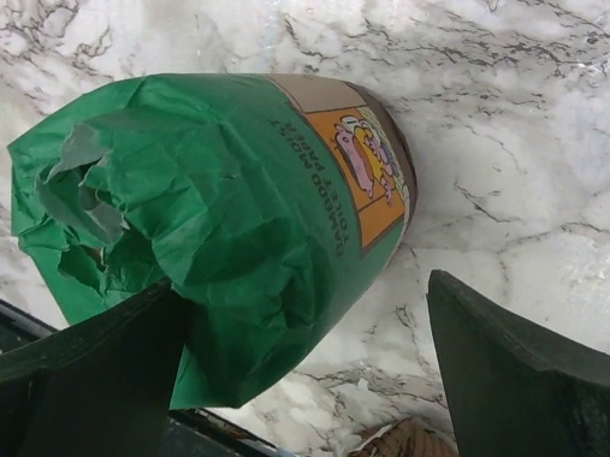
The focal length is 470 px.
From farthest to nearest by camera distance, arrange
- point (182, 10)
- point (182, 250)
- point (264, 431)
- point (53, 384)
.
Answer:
point (264, 431), point (182, 10), point (182, 250), point (53, 384)

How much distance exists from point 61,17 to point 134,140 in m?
0.222

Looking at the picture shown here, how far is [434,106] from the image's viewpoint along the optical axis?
0.208 meters

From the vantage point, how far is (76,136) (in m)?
0.107

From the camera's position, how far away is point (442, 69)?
0.664 feet

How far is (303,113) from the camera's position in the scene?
0.471ft

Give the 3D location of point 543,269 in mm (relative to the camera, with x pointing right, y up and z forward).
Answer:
(108, -19, 210)

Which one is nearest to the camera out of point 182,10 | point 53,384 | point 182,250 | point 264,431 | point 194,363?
point 53,384

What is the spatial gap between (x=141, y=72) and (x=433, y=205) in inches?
6.84

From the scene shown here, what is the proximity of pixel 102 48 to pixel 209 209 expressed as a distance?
0.214m

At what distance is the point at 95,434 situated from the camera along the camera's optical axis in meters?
0.089

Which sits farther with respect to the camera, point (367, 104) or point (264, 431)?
point (264, 431)

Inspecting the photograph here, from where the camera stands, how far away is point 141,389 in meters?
0.110

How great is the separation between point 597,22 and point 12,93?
326mm

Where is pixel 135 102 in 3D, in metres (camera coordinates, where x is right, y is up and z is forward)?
(-0.044, 0.033, 0.123)

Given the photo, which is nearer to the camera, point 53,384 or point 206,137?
point 53,384

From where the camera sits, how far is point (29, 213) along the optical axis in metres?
0.150

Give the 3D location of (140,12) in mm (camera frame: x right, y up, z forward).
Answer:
(-88, 115, 252)

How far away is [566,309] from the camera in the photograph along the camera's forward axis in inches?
8.30

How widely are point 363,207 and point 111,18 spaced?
200 millimetres

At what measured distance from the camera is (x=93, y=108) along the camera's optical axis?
12.8cm

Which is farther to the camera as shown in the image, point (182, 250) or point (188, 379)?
point (188, 379)
